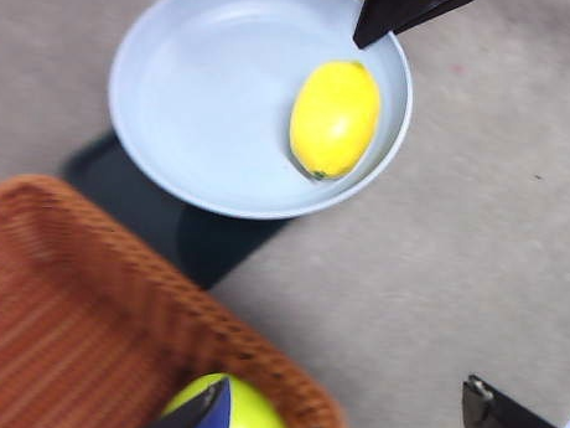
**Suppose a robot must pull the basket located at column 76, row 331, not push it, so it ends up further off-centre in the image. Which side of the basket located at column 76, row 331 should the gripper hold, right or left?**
left

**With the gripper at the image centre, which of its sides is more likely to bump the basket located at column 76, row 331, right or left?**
left

